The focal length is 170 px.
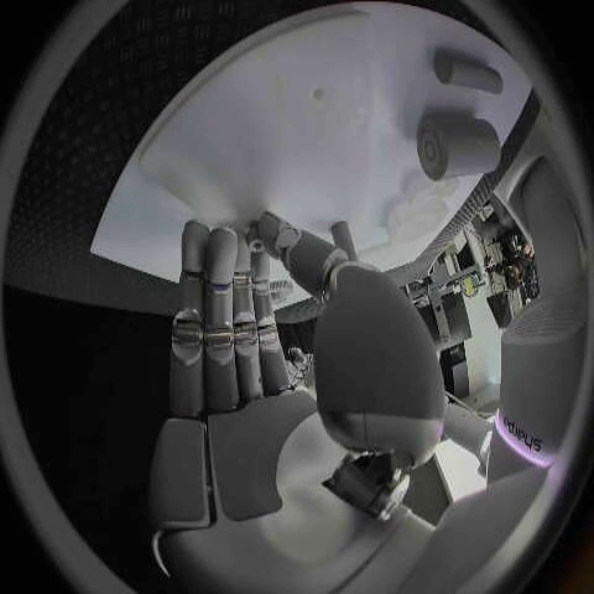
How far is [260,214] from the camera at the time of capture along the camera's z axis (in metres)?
0.107

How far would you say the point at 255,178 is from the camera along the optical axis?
0.266 ft

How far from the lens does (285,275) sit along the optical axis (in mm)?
236

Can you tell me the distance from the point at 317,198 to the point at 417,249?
271 mm

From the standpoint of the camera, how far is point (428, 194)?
11.0 centimetres

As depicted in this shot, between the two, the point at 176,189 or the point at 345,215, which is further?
the point at 345,215

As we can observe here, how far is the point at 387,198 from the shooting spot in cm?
12.7

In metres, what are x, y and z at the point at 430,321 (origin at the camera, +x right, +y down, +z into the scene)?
(1.087, 0.158, 1.051)

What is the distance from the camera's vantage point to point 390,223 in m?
0.156

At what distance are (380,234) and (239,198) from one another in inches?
6.84

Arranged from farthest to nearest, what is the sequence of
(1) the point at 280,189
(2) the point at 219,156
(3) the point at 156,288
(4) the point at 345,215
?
(3) the point at 156,288
(4) the point at 345,215
(1) the point at 280,189
(2) the point at 219,156

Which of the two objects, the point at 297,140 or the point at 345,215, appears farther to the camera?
the point at 345,215

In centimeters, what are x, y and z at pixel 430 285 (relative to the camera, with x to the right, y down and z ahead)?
(105.6, -6.8, 102.6)

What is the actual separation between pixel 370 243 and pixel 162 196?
223 mm

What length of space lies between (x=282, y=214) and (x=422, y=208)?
137 millimetres

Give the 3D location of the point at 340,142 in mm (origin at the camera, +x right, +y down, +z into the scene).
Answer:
(25, -65, 72)

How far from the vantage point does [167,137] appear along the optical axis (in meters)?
0.045

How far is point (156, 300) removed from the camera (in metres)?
0.217

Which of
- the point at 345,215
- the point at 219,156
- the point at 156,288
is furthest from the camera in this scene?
the point at 156,288

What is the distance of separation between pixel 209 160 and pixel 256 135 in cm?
2.4

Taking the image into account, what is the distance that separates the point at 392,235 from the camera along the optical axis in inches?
6.49

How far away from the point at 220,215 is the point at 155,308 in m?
0.258

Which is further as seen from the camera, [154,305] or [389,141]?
[154,305]
